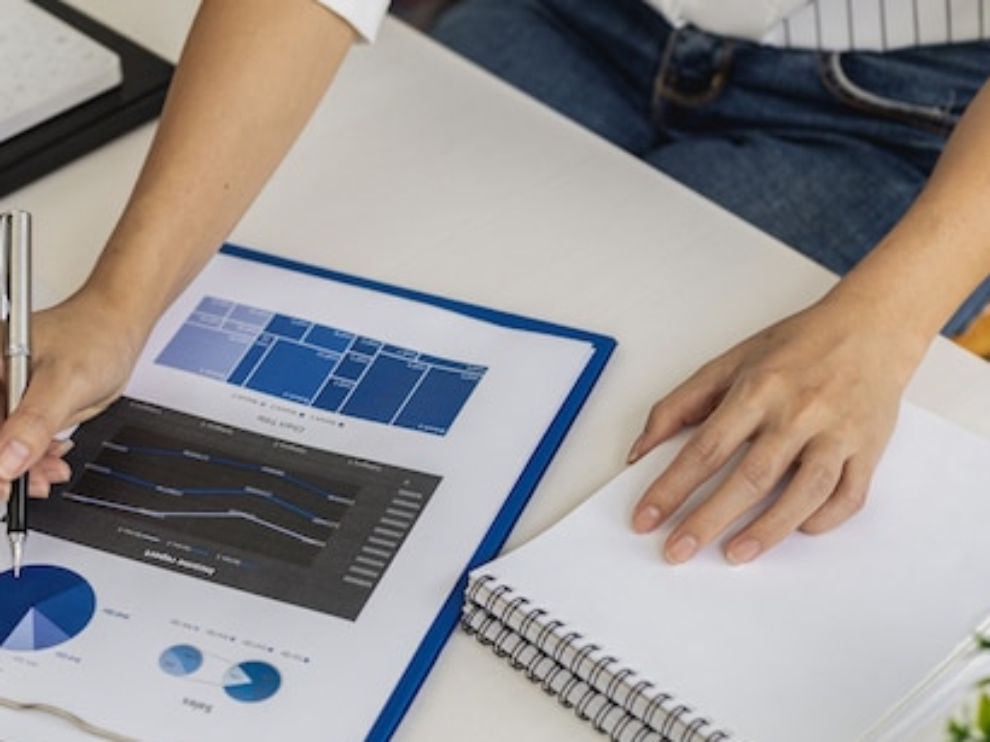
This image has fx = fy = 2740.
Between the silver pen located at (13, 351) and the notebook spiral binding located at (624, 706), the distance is 25.3 centimetres.
